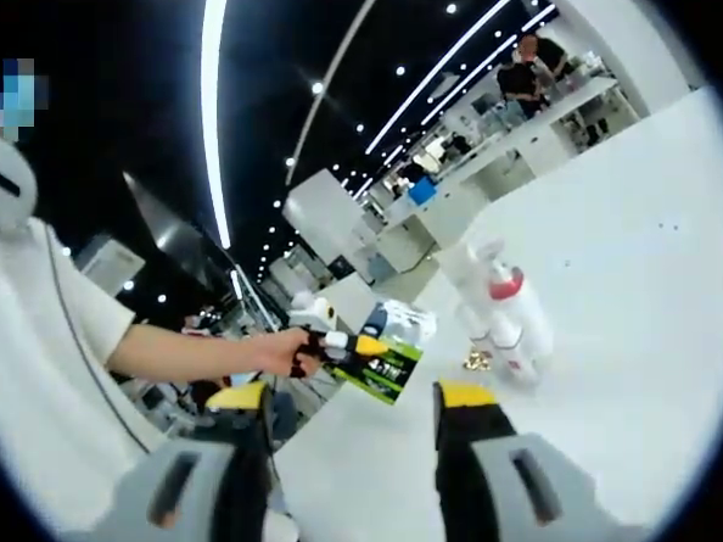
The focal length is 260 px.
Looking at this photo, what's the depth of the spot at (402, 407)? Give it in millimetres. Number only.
382

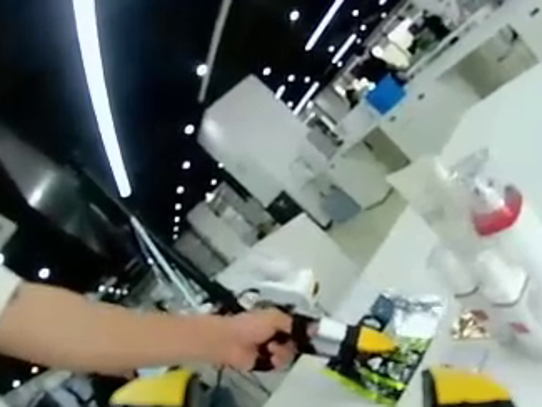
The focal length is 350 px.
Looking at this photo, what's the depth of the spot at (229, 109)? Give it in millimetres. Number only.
4843

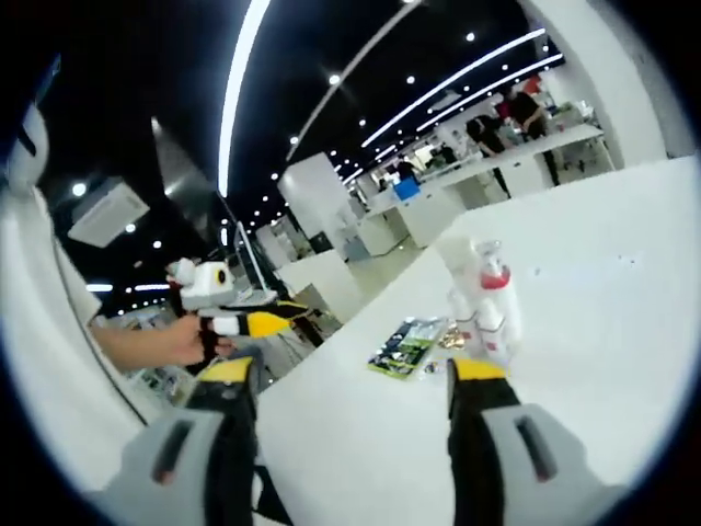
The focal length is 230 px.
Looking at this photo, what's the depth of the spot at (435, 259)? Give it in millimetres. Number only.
740

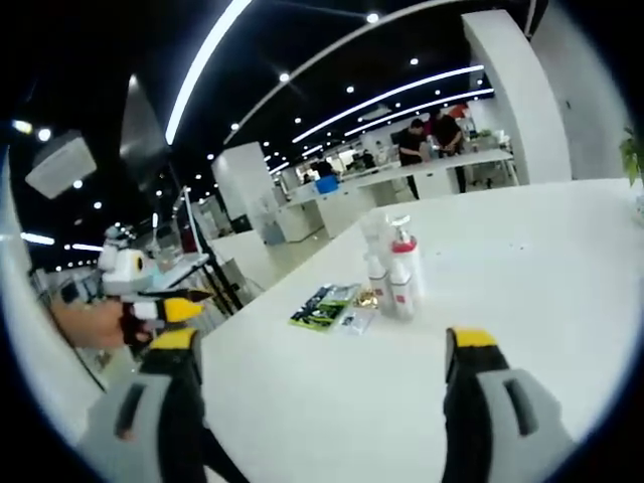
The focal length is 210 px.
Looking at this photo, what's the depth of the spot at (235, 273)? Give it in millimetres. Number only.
1963

